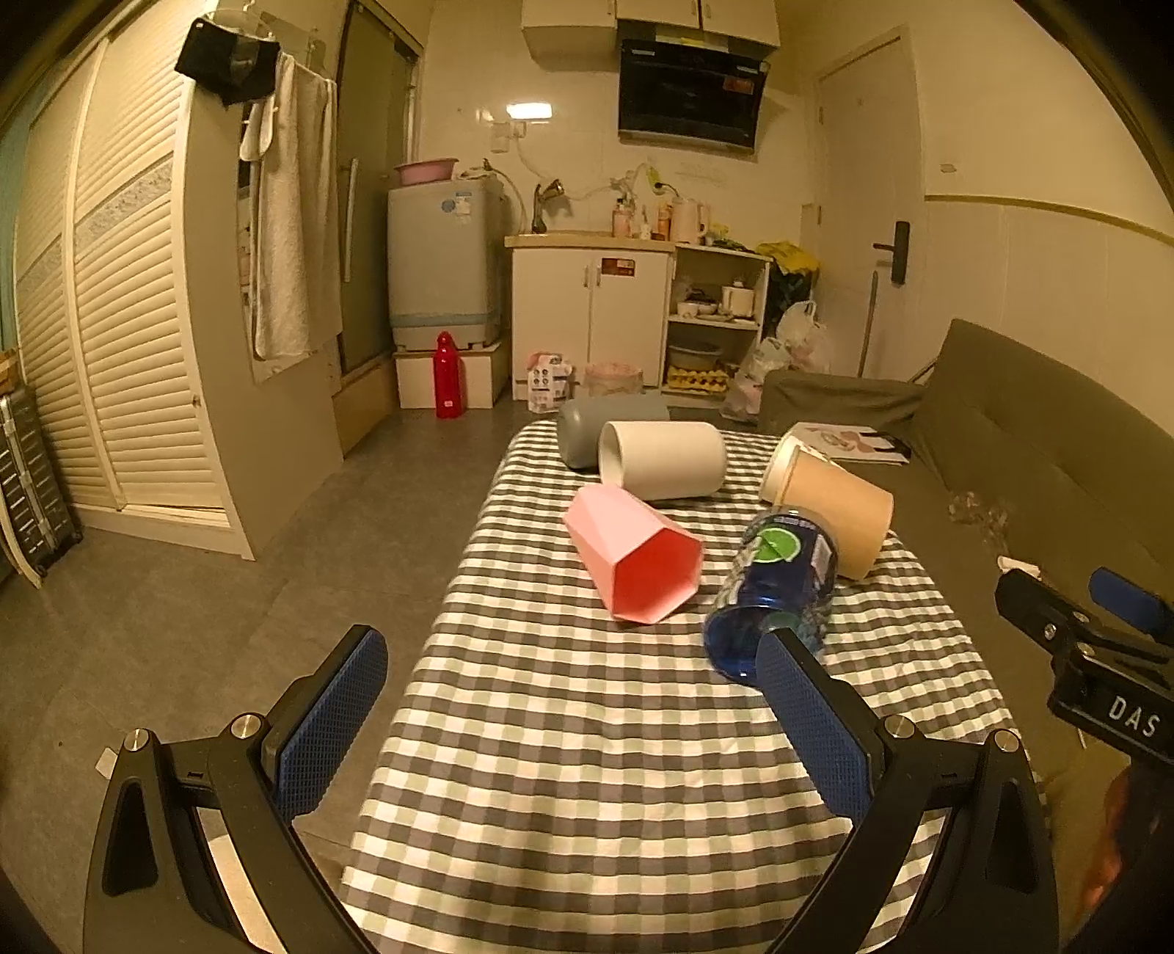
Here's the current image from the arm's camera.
The real-world width of the white cup at pixel <665, 461> is close to 6.6 centimetres.
End to end, the white cup at pixel <665, 461> spans about 11.5 centimetres.
From the lens, the checked desk at pixel <588, 771> is about 18.1 centimetres away.
